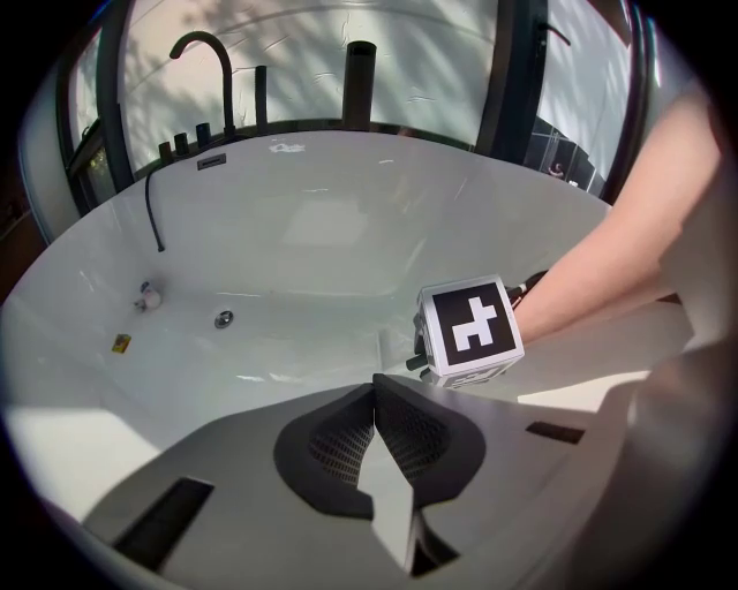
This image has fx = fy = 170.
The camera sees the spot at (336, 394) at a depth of 3 in.
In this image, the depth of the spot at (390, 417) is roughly 3 in.
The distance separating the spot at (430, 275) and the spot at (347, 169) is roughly 12 in.
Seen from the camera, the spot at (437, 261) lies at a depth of 17 in.
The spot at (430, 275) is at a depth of 17 in.
